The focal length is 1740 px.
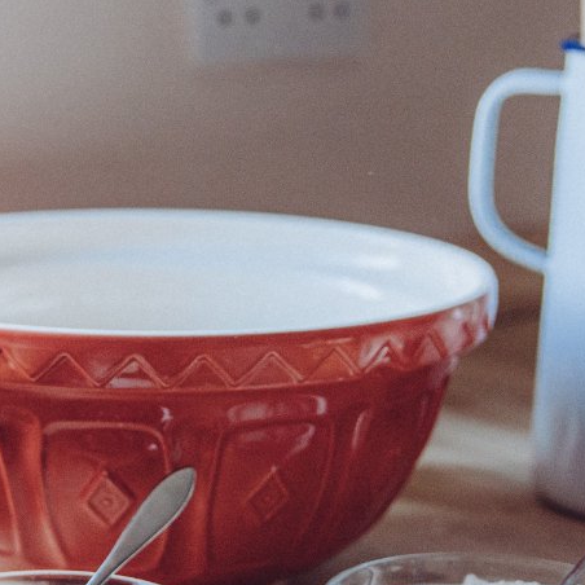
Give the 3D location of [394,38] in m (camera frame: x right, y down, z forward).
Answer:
(0.08, -0.20, 1.38)

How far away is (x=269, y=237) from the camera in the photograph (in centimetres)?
106

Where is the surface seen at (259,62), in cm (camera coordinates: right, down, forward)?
(-2, -17, 130)

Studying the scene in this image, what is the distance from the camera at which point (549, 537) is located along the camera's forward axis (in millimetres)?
985

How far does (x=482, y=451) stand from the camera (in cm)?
114

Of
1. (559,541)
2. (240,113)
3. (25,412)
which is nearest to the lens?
(25,412)

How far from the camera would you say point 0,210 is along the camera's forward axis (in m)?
1.18

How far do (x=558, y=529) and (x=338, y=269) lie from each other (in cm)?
20

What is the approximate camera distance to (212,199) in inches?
51.1

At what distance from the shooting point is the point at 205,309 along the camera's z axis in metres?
1.05

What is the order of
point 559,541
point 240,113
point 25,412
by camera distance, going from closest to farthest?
1. point 25,412
2. point 559,541
3. point 240,113

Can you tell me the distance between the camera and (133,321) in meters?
1.04

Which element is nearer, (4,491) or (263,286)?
(4,491)

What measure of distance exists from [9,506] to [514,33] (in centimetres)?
79

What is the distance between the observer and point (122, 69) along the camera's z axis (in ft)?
4.04

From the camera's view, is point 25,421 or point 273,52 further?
point 273,52

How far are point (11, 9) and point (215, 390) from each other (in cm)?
47

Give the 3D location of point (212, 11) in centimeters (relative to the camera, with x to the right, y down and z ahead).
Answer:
(-6, -20, 126)

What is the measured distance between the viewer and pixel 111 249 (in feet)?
3.48

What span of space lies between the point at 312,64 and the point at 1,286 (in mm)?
406

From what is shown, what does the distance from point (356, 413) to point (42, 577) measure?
0.17m

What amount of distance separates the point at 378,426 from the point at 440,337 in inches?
2.1

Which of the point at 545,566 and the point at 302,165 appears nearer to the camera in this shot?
the point at 545,566
